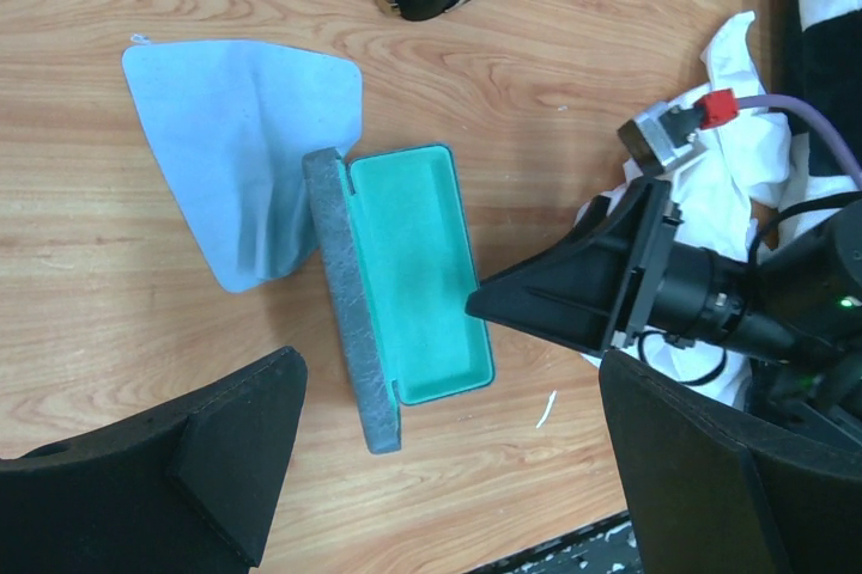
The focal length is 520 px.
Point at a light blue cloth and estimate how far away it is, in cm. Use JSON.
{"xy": [247, 104], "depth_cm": 29.4}
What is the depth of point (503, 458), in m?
0.40
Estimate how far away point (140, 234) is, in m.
0.27
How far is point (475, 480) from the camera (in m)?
0.39
